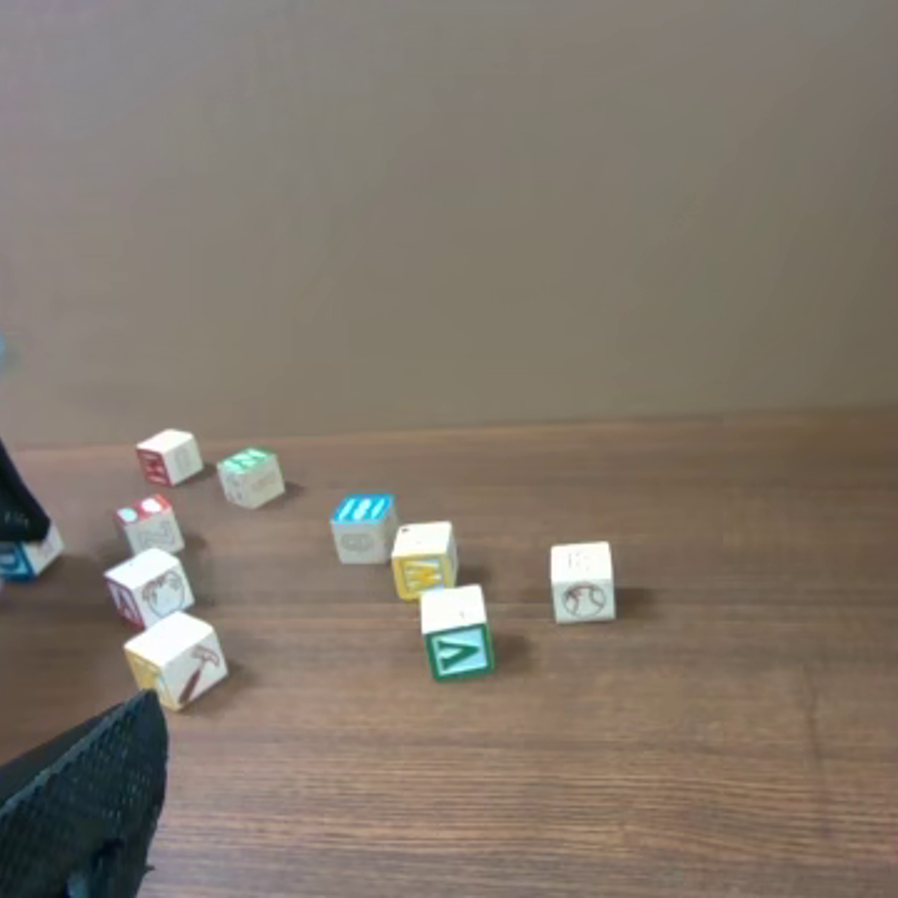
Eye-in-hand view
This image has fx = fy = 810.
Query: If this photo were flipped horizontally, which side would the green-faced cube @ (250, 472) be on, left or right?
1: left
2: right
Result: 2
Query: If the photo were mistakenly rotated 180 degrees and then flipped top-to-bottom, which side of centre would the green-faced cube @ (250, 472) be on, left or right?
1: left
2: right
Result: 2
